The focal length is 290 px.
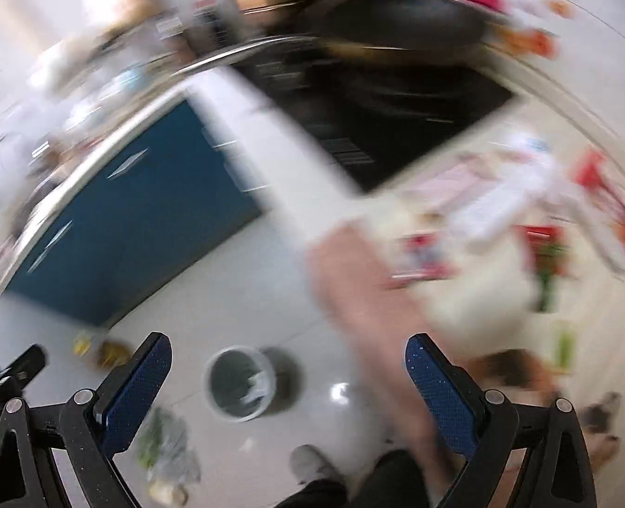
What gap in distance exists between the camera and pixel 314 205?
0.373 meters

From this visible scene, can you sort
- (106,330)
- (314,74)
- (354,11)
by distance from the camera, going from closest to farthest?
(354,11) < (314,74) < (106,330)

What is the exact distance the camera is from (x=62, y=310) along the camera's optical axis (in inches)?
39.58

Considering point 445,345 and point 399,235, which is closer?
point 445,345

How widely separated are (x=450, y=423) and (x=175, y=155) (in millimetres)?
1019

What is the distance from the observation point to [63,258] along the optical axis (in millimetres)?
843

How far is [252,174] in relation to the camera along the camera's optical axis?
0.435 meters

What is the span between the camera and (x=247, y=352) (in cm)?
84.3

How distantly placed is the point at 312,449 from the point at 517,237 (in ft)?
3.184

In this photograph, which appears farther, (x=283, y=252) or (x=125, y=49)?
(x=283, y=252)

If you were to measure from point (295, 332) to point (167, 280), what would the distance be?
0.731m

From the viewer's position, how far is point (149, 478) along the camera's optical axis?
33.83 inches

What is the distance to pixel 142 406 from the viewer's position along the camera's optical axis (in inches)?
3.03

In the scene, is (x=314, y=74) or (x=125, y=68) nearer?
(x=314, y=74)

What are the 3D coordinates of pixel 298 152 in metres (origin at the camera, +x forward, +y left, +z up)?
(0.425, 0.020, 0.156)

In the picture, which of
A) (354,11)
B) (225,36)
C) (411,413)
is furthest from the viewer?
(225,36)

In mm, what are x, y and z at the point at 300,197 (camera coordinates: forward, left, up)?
(386, 16, 77)

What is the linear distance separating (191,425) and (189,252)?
80.6cm

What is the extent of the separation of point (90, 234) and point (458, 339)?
117.3cm

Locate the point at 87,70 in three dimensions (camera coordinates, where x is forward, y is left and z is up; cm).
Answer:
(55.0, 68.6, 58.2)

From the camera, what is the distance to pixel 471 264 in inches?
11.09

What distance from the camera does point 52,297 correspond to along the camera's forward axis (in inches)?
36.12

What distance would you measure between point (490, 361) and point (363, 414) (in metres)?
0.807
